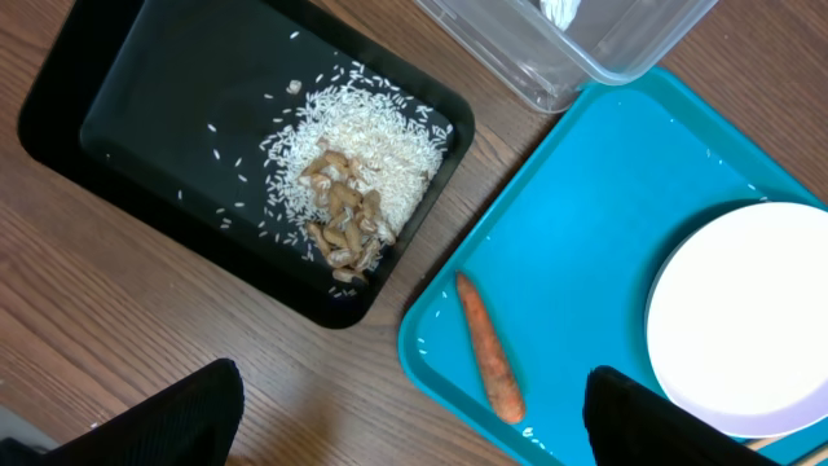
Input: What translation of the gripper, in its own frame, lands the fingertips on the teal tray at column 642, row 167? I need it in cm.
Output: right 17.7 cm / down 2.5 cm / forward 24.6 cm
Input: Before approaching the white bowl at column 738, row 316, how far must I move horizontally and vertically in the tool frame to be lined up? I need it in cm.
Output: right 26.2 cm / down 13.7 cm
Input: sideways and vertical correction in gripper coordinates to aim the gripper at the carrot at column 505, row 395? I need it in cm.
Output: right 6.9 cm / down 17.9 cm
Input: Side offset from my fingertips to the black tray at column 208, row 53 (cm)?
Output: left 15.4 cm
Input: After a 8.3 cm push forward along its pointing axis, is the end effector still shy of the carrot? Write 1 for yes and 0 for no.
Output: 1
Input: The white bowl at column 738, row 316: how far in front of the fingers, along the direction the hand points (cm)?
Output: approximately 20.4 cm
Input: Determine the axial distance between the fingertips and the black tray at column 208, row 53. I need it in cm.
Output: approximately 26.8 cm
